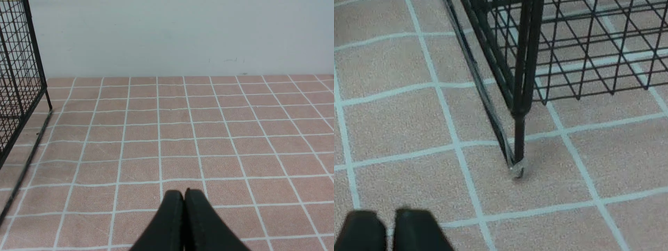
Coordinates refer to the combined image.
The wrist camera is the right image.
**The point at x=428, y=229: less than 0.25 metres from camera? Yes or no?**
yes

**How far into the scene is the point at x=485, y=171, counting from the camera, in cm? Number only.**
34.8

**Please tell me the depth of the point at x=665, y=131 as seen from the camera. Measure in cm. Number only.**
37.4

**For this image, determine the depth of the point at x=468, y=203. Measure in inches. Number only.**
13.1

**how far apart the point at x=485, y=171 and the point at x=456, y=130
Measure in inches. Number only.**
1.2

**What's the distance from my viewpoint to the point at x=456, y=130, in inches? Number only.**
14.4

